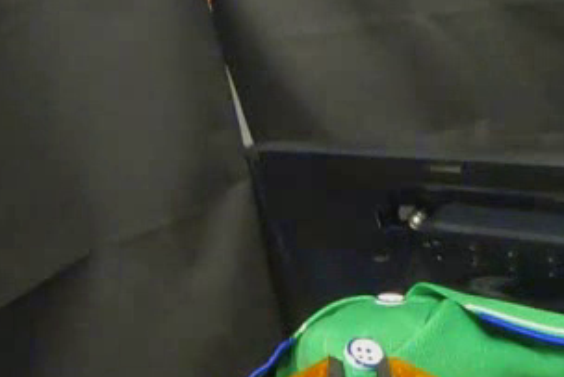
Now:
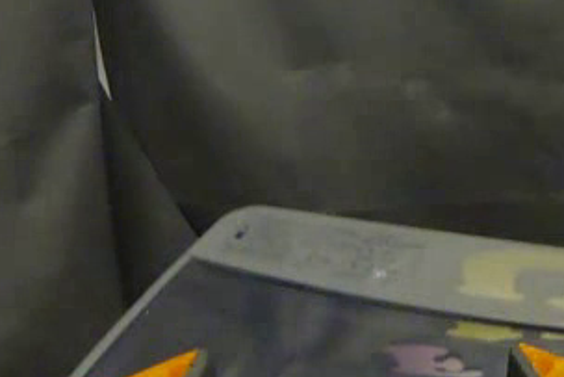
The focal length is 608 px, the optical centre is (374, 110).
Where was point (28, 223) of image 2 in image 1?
[200, 289]
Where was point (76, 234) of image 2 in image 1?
[246, 293]
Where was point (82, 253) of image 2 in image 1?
[252, 308]
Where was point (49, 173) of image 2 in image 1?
[214, 243]
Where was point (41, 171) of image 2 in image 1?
[207, 242]
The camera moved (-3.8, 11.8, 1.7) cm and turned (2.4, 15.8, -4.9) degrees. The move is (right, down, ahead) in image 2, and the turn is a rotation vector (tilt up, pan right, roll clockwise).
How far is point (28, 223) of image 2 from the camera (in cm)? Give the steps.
In image 1: (200, 289)
Lens distortion: too large to triangulate
Depth ≈ 63.1 cm
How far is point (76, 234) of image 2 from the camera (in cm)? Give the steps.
In image 1: (246, 293)
Lens distortion: too large to triangulate
Depth ≈ 68.4 cm
